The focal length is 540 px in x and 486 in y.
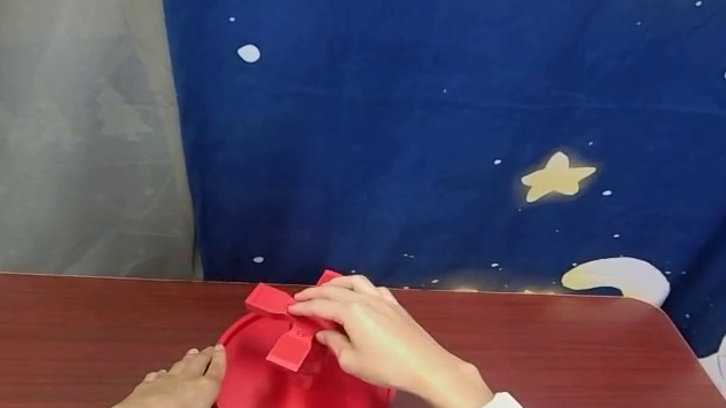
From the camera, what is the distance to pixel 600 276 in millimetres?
729

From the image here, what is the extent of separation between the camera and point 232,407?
517 millimetres

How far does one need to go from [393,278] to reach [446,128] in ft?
0.80

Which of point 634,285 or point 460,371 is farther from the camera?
point 634,285

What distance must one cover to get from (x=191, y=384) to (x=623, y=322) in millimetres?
557

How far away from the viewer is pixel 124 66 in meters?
0.47

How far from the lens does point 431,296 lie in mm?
699

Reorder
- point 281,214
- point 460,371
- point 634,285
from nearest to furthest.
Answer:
point 460,371 < point 281,214 < point 634,285

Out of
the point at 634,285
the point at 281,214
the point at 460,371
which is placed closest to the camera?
the point at 460,371

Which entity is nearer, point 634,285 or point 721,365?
point 721,365

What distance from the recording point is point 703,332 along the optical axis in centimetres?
68.6

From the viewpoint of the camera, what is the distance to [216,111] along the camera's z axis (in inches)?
19.52

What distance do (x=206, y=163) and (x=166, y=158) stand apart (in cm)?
3.9

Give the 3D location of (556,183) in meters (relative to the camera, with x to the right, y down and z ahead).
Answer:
(0.207, -0.024, 0.598)

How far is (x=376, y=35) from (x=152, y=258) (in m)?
0.38

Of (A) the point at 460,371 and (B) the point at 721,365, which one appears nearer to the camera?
(A) the point at 460,371

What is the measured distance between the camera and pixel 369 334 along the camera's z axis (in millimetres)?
417

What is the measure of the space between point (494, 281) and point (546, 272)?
0.07 metres

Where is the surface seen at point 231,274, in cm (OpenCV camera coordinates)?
(-16.2, 9.6, 65.4)

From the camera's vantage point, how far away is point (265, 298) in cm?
50.4

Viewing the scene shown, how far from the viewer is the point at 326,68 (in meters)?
0.47

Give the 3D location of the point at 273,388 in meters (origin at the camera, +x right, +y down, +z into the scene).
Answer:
(-0.093, 0.211, 0.541)

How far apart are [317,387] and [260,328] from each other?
0.339 feet
